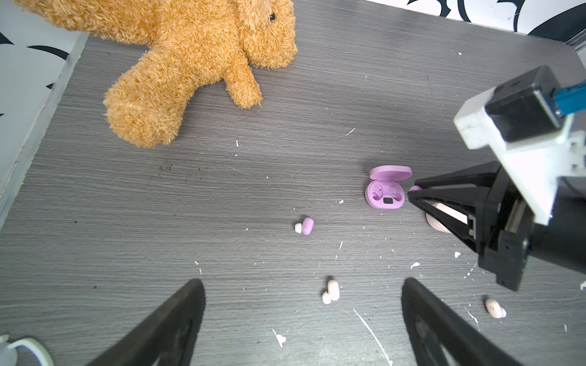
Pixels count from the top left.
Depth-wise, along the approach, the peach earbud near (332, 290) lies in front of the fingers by 108 mm.
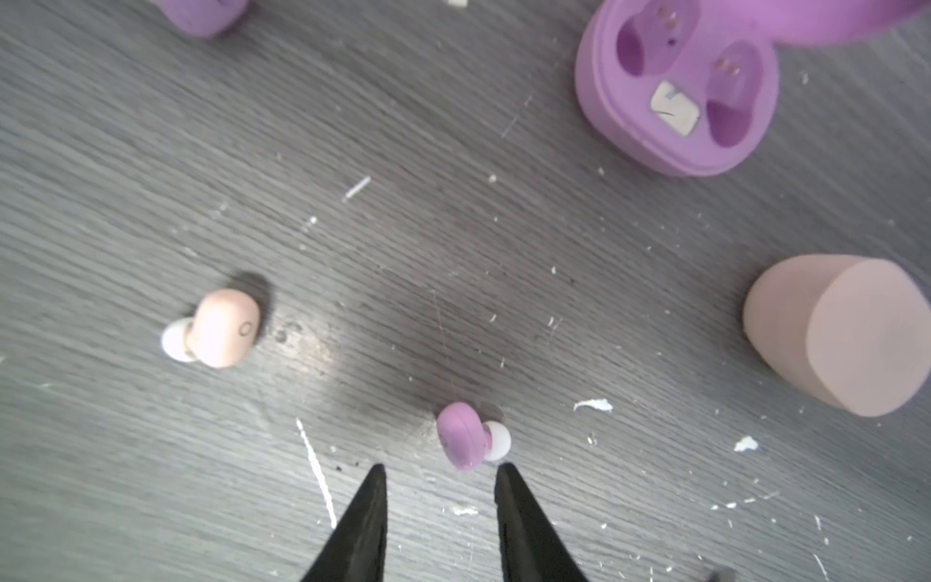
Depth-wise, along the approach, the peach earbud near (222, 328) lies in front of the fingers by 16 mm.
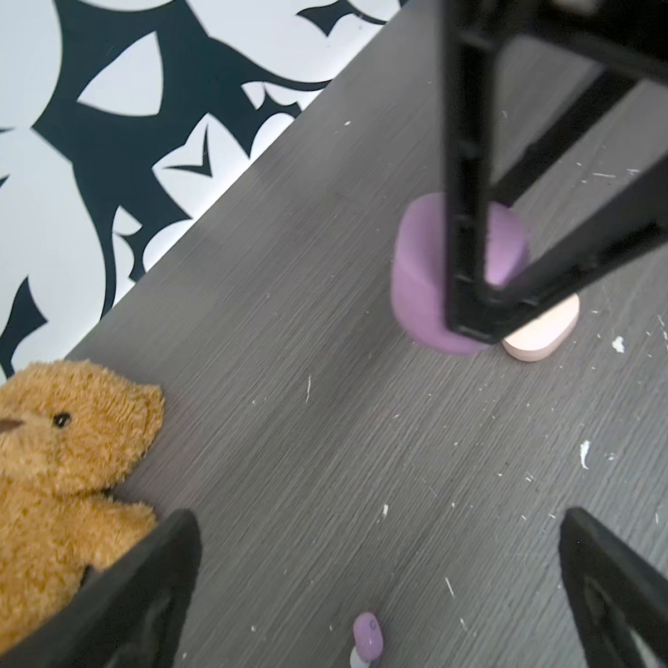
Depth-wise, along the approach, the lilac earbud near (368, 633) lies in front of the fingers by 58 mm.
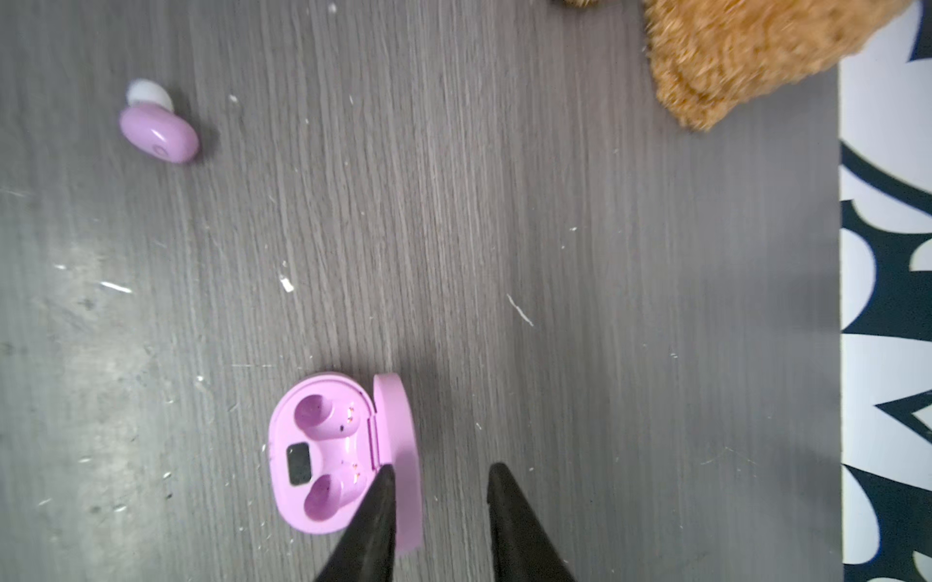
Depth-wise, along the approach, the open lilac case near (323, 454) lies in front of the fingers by 24 mm.
